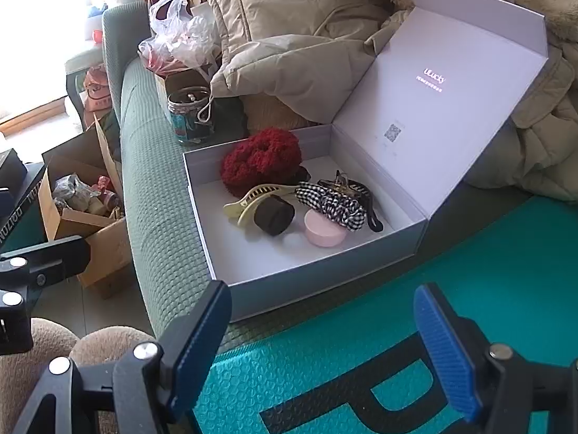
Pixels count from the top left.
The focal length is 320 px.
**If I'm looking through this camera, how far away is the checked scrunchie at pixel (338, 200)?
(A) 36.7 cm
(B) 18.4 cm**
(A) 36.7 cm

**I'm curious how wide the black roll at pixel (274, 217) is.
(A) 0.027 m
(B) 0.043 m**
(B) 0.043 m

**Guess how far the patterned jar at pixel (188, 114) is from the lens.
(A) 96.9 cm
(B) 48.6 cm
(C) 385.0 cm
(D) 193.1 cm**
(B) 48.6 cm

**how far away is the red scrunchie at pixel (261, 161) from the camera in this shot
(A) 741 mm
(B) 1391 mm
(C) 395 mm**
(C) 395 mm

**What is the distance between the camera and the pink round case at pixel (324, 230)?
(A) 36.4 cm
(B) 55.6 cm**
(A) 36.4 cm

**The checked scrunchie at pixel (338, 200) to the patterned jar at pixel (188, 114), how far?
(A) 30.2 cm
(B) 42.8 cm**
(A) 30.2 cm

